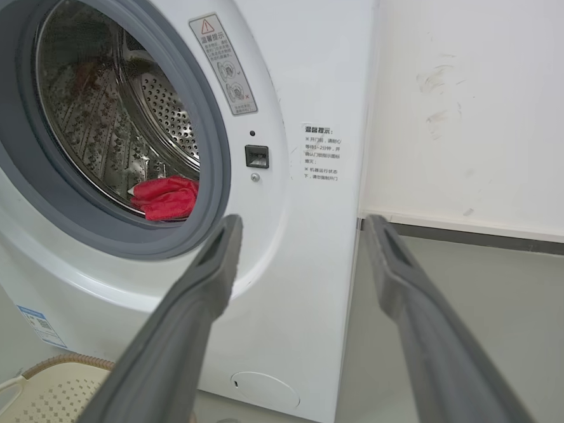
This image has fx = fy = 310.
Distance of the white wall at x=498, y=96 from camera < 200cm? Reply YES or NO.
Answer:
YES
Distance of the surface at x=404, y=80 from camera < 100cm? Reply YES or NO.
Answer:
YES
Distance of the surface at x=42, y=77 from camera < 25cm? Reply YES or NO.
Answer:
NO
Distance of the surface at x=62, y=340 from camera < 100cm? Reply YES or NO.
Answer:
YES
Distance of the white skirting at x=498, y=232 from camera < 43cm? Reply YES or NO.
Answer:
NO
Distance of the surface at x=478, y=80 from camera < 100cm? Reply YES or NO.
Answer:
YES
